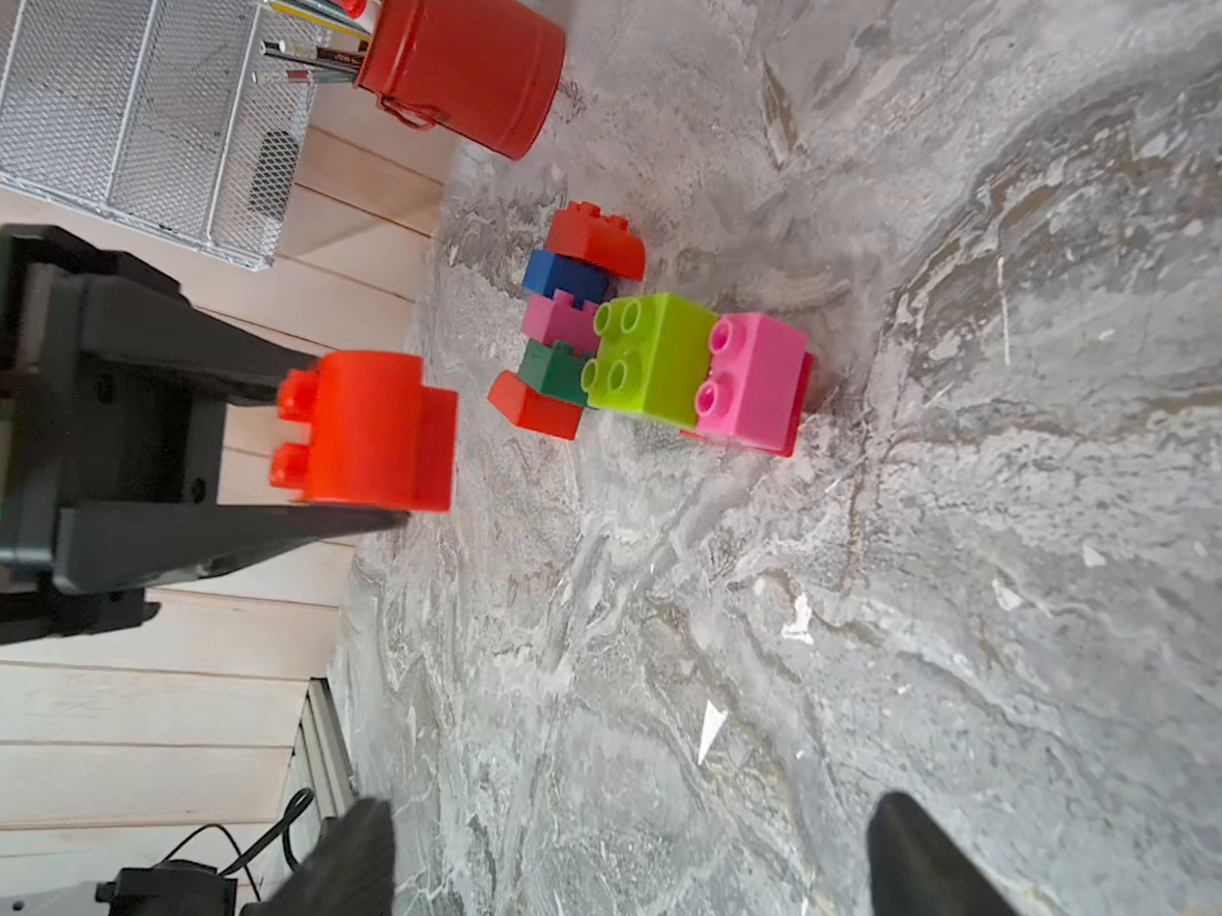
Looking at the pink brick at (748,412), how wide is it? 25 mm
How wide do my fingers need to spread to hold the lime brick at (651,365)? 34 mm
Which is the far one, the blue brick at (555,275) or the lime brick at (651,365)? the blue brick
